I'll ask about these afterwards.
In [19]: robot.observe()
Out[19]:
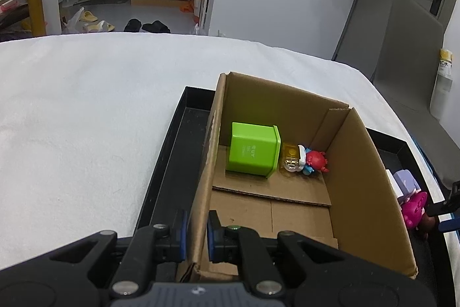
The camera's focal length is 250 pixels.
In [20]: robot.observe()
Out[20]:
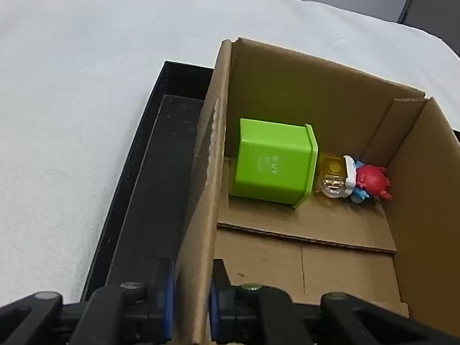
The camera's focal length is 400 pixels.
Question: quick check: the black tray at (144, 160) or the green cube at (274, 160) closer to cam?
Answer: green cube

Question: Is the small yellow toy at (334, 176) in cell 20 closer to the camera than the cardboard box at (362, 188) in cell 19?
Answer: nope

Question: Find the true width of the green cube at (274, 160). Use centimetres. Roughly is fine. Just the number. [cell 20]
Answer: 5

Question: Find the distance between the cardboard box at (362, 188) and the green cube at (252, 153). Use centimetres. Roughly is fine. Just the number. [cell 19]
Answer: 11

